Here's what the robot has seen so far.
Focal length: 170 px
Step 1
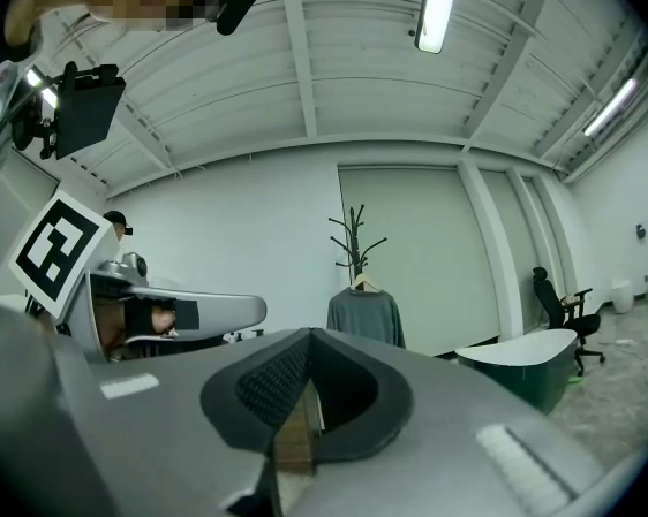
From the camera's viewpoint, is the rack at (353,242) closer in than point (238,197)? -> Yes.
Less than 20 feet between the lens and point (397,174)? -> Yes.
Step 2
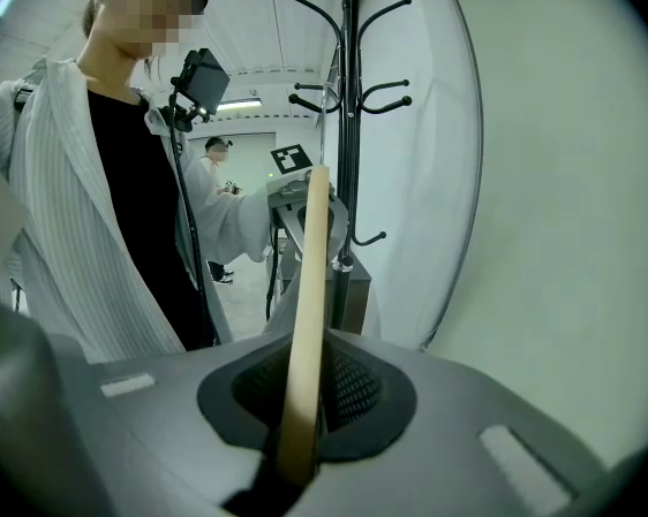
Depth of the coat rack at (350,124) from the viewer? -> The picture puts the coat rack at (350,124) at a depth of 0.9 feet.
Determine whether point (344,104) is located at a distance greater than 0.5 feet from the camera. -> Yes.
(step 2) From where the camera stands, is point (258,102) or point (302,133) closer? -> Between point (258,102) and point (302,133), the one more in the foreground is point (258,102).
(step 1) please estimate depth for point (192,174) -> As far as I can tell, point (192,174) is 6.1 feet from the camera.
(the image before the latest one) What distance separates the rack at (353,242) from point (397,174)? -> The distance of the rack at (353,242) from point (397,174) is about 4.3 feet.
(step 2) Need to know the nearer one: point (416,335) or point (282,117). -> Point (416,335) and point (282,117) differ in depth, and the closer of them is point (416,335).
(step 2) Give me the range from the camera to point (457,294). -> Point (457,294) lies at roughly 1.7 feet from the camera.
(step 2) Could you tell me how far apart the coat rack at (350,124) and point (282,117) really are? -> The direct distance between the coat rack at (350,124) and point (282,117) works out to 14.9 feet.
